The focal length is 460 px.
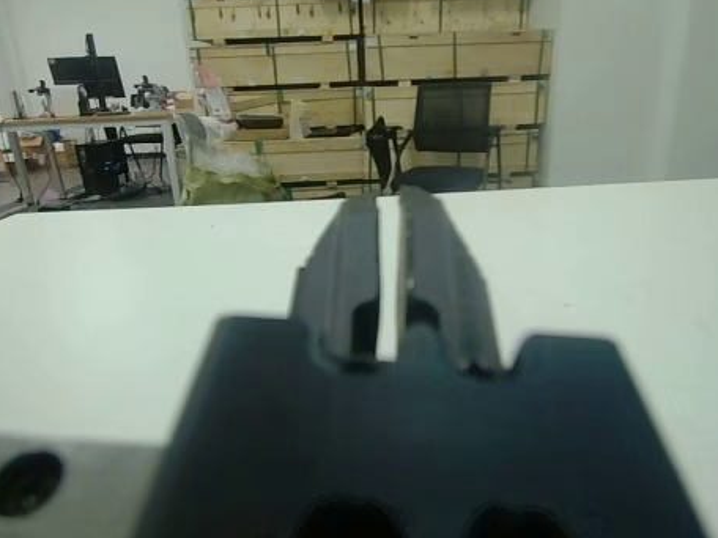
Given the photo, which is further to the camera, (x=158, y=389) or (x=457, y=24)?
(x=457, y=24)

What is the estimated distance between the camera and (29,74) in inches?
189.43

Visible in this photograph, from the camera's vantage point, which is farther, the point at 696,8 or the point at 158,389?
the point at 696,8

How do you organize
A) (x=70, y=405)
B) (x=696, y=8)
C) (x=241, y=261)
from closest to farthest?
1. (x=70, y=405)
2. (x=241, y=261)
3. (x=696, y=8)

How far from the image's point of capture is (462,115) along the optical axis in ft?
7.659

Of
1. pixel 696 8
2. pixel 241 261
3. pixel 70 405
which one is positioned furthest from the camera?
pixel 696 8

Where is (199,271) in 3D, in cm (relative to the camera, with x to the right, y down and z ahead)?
(-15.1, 0.2, 45.0)

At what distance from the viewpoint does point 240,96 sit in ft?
9.092

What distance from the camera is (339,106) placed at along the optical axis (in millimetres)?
2731

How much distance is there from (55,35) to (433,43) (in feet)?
13.876

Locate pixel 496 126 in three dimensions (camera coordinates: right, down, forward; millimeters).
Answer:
(777, -805, 2539)

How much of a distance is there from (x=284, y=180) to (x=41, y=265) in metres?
2.218

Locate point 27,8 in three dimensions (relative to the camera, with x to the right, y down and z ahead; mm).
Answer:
(-3269, -2574, 4564)

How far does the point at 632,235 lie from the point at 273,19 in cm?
264.6

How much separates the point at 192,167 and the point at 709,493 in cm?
229.5

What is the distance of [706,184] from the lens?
0.628m

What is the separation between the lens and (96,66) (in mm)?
3567

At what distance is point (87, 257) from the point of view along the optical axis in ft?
1.661

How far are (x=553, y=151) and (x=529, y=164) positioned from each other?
0.215 metres

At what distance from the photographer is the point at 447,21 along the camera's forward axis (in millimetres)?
2555

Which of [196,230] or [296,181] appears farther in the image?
[296,181]

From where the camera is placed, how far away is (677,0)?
6.881ft

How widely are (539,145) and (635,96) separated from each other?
529mm
